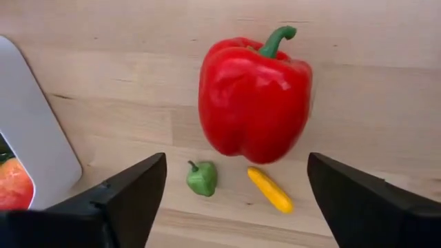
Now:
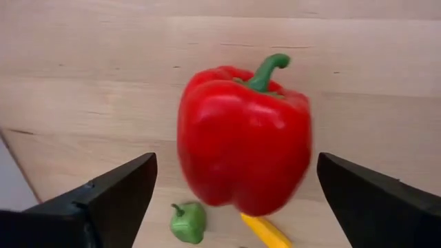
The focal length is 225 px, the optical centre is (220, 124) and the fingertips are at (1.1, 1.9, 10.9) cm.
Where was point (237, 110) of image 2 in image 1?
[248, 70]
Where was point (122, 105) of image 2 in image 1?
[147, 73]
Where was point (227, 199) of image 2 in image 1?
[237, 149]
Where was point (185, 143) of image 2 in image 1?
[205, 101]
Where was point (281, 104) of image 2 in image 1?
[285, 66]
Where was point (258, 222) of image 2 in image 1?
[262, 179]
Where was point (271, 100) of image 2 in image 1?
[277, 63]
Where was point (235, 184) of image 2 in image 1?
[244, 137]
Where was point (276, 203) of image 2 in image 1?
[278, 152]
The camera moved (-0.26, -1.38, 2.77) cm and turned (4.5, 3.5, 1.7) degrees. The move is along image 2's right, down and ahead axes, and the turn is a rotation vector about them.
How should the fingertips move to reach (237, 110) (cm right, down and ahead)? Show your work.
Same point in image 1: (248, 70)
Lens distortion: small
With the camera's turn undone = (248, 70) rotated by (-4.5, -3.5, -1.7) degrees = (232, 88)
Disparity in y = 88 - 110 = -22 px
Pixels from centre = 88 - 124 = -36 px
Depth = (focal length * move down - pixels from centre * move ahead) / disparity = (225 * (-1.38) - (-36) * 2.77) / (-22) = (-310.5 - (-99.72)) / (-22) = -210.78 / (-22) = 9.6 cm
Right of the camera = (x - centre x) * depth / focal length = (237 - 220) * 9.6 / 225 = 0.7 cm
Down from the camera = (y - centre y) * depth / focal length = (110 - 124) * 9.6 / 225 = -0.6 cm
From the fingertips = (right, down, depth) - fingertips = (0.7, -0.6, 9.6) - (1.1, 1.9, 10.9) = (-0.4, -2.5, -1.3) cm
If I closed now, would that point be between the fingertips? no
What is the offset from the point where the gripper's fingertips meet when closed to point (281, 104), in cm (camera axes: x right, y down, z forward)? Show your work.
Same point in image 1: (285, 66)
Lens distortion: small
With the camera's turn undone = (285, 66) rotated by (-4.5, -3.5, -1.7) degrees = (268, 84)
Disparity in y = 84 - 104 = -20 px
Pixels from centre = 84 - 124 = -40 px
Depth = (focal length * move down - pixels from centre * move ahead) / disparity = (225 * (-1.38) - (-40) * 2.77) / (-20) = (-310.5 - (-110.8)) / (-20) = -199.7 / (-20) = 10.0 cm
Right of the camera = (x - centre x) * depth / focal length = (281 - 220) * 10.0 / 225 = 2.7 cm
Down from the camera = (y - centre y) * depth / focal length = (104 - 124) * 10.0 / 225 = -0.9 cm
From the fingertips = (right, down, depth) - fingertips = (2.7, -0.9, 10.0) - (1.1, 1.9, 10.9) = (1.6, -2.8, -0.9) cm
If I closed now, would that point be between the fingertips? no
